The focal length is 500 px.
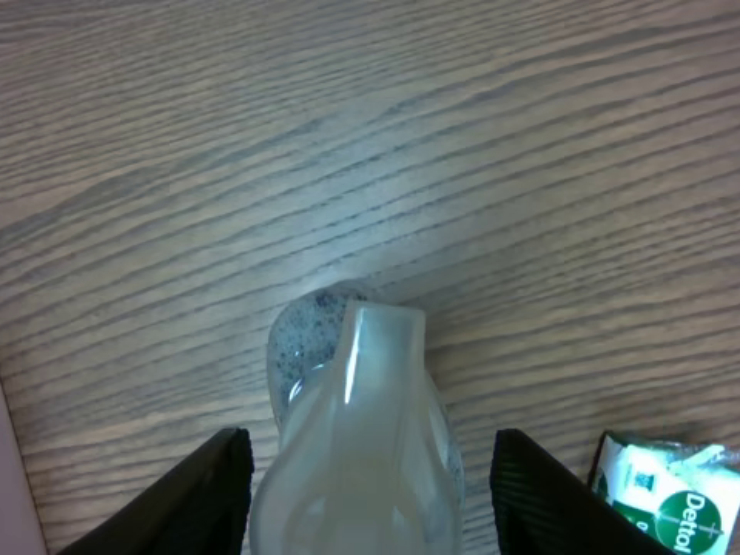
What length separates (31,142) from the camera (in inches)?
9.74

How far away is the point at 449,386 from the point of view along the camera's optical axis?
243 mm

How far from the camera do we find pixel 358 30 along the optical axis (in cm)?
24.4

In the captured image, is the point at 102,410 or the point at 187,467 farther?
the point at 102,410

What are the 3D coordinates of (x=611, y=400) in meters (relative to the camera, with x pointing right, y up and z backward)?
(0.116, -0.059, -0.242)

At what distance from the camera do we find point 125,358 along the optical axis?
24.6 cm

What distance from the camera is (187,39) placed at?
9.68 inches

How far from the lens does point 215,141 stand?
246mm

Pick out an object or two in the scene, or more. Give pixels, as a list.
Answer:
- clear bottle (359, 407)

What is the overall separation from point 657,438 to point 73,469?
0.944 ft

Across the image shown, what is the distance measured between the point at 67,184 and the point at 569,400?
270 mm

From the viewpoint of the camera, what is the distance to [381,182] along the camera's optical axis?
9.61 inches

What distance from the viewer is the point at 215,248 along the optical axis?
246mm

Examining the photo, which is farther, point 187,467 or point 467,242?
point 467,242

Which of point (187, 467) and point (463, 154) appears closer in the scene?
point (187, 467)

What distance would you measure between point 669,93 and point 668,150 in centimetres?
2.8

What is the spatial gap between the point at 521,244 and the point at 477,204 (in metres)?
0.029

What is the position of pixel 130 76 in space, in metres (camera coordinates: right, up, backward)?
(-0.120, 0.101, -0.246)
